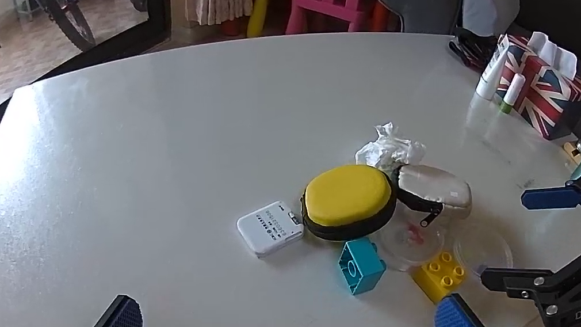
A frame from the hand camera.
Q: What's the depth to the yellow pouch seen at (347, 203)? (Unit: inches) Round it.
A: ~11 in
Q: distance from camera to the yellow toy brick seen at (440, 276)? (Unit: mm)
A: ~261 mm
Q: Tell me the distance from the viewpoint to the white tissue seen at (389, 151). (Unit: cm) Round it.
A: ~34 cm
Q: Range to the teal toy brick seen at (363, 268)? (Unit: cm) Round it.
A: ~25 cm
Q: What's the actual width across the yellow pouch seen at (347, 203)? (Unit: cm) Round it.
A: ~8 cm
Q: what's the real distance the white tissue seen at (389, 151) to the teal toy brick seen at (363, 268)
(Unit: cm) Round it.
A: ~14 cm
